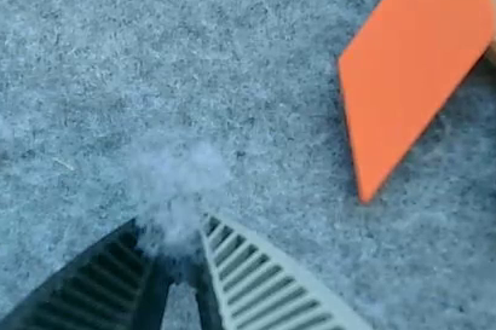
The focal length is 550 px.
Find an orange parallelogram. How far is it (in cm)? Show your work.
Pixel: (430, 29)
Opposite edges: (372, 12), (462, 78)
Size in pixels = √((462 - 372)² + (78 - 12)²) = 112 px
Actual size ≈ 2.3 cm
Depth = focal length × actual size / size in pixels = 550 × 2.3 / 112 = 11.3 cm
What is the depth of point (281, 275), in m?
0.09
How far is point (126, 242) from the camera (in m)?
0.11
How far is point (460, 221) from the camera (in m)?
0.12
